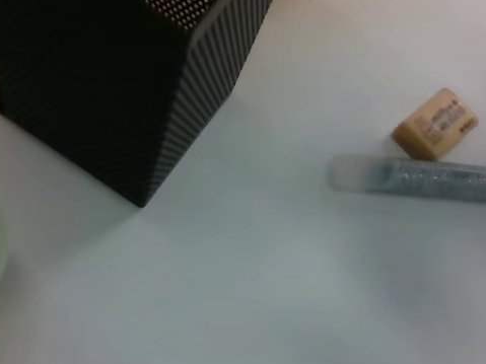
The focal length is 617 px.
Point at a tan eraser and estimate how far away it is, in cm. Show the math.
Location: (435, 123)
Edges: (417, 109), (453, 146)
Span in pixels = √((453 − 417)² + (146 − 109)²) = 52 px
Real span ≈ 2.3 cm
Distance from the camera = focal length × real span / span in pixels = 617 × 2.3 / 52 = 27.3 cm
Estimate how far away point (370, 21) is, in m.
0.307
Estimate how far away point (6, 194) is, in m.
0.241
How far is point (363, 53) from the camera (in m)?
0.300
